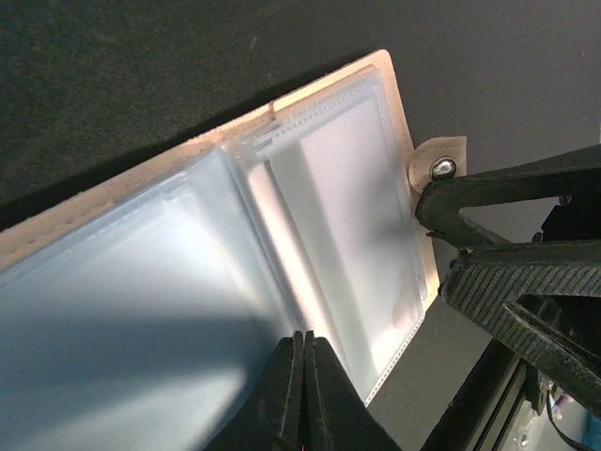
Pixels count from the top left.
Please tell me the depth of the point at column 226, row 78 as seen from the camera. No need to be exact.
8 cm
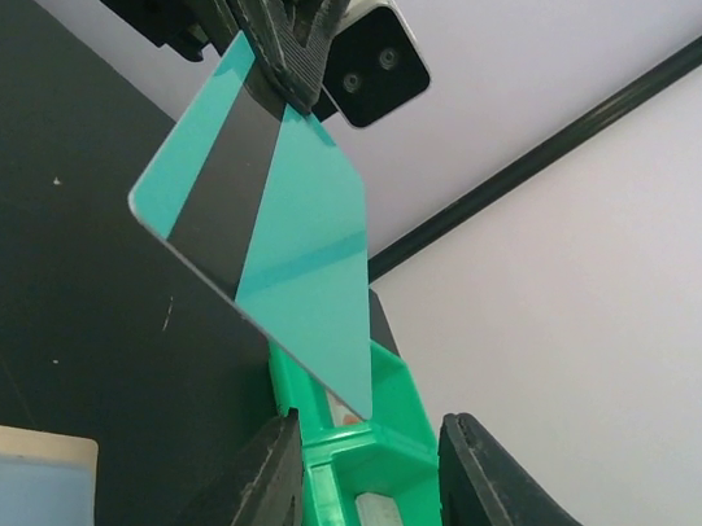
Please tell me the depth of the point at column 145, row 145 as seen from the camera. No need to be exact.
53 cm
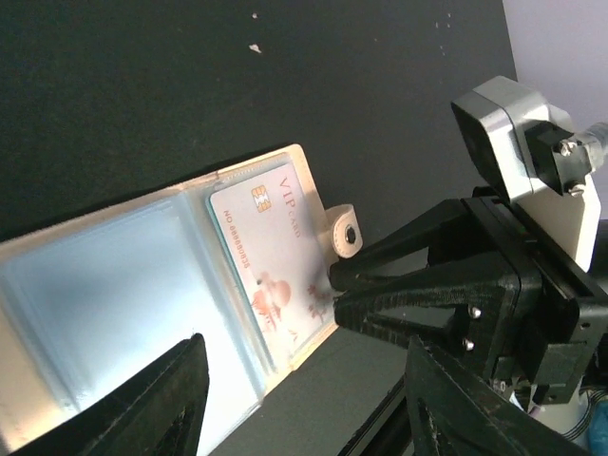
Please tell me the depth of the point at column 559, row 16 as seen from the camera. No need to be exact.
52 cm
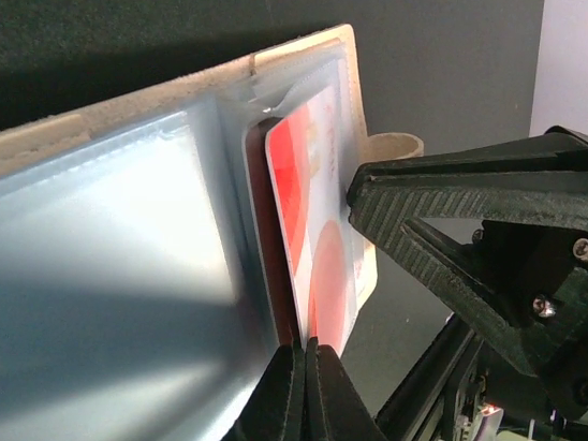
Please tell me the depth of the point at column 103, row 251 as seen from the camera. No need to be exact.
7 cm
